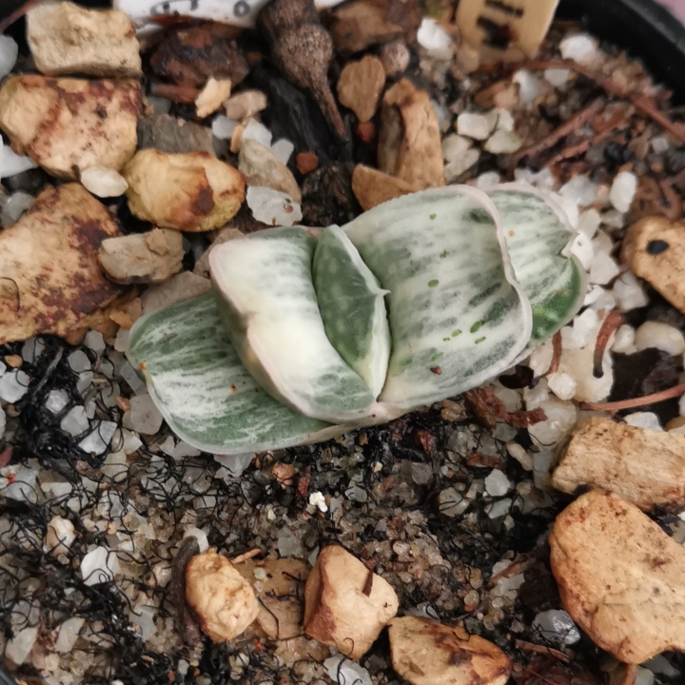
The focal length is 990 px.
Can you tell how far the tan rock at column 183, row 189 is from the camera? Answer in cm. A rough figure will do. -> 11cm from the camera.
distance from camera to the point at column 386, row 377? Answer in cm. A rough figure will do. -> That's 9cm.
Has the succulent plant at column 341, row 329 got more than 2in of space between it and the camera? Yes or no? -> yes
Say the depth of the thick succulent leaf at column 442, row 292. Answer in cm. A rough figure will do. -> Maybe 9cm.
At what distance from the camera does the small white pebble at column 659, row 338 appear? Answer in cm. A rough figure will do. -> I'd estimate 12cm.
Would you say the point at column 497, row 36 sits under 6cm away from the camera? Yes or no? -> no
